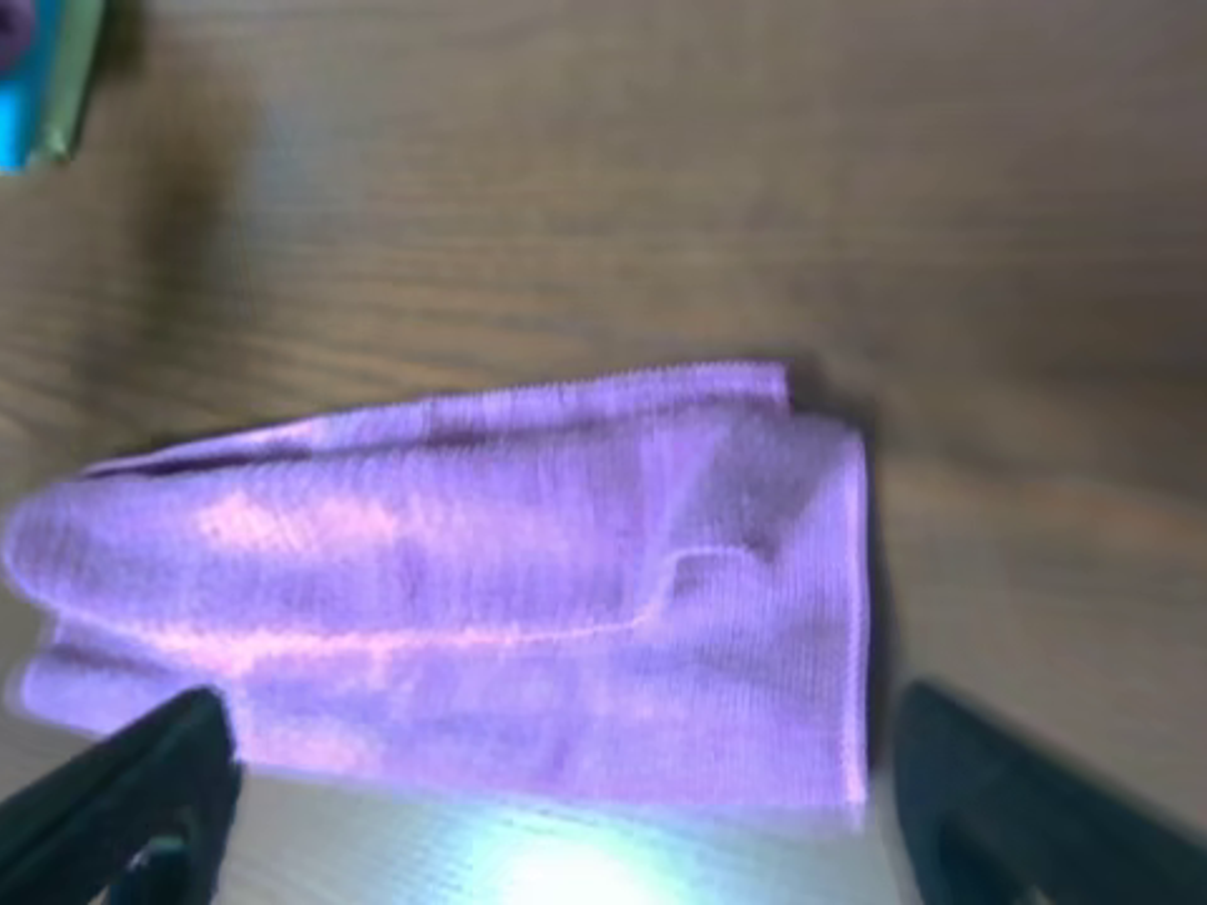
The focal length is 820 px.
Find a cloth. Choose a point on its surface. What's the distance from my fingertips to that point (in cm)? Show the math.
Where the fingertips would meet: at (544, 748), depth ≈ 9.5 cm
Cloth: at (511, 589), depth ≈ 25.1 cm
Forward = object depth - fingertip depth = 25.1 - 9.5 = 15.6 cm
Right of the fingertips ≈ -1.0 cm
Down from the fingertips ≈ 0.8 cm
Total distance = √(forward² + right² + down²) = √(15.6² + (-1.0)² + 0.8²) = 15.7 cm
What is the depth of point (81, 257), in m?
0.385
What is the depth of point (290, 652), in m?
0.276
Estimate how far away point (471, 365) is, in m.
0.282
